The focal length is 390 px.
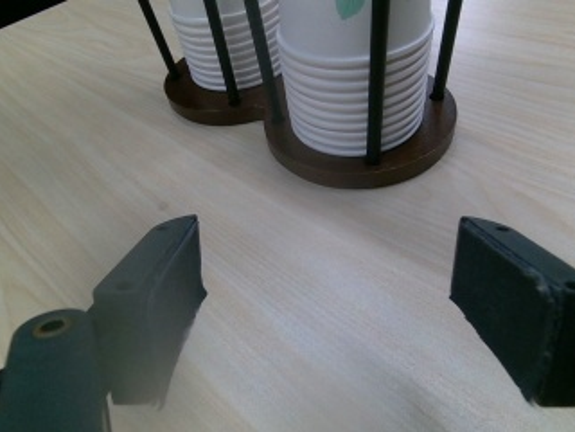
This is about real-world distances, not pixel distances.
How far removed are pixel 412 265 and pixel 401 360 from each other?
0.041 meters

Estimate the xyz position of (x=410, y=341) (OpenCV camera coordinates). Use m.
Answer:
(0.045, 0.046, 0.143)

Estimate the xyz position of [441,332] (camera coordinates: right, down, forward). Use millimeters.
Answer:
(57, 43, 144)

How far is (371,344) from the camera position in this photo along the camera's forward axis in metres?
0.145

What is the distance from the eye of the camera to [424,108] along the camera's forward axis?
212 mm

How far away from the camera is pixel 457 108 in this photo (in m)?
0.227

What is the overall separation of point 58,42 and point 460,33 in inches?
14.54

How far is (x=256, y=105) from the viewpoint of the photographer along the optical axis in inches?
9.49

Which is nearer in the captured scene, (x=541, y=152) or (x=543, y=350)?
(x=543, y=350)

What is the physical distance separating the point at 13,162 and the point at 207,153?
136 millimetres

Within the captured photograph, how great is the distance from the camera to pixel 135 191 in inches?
8.71

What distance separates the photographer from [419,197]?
187 mm

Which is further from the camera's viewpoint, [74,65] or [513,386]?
[74,65]

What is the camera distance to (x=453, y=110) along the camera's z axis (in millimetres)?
210

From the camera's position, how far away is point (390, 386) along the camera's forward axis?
0.134 m

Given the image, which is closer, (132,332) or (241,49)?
(132,332)

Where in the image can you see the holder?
[415,148]

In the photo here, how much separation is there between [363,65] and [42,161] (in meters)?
0.215
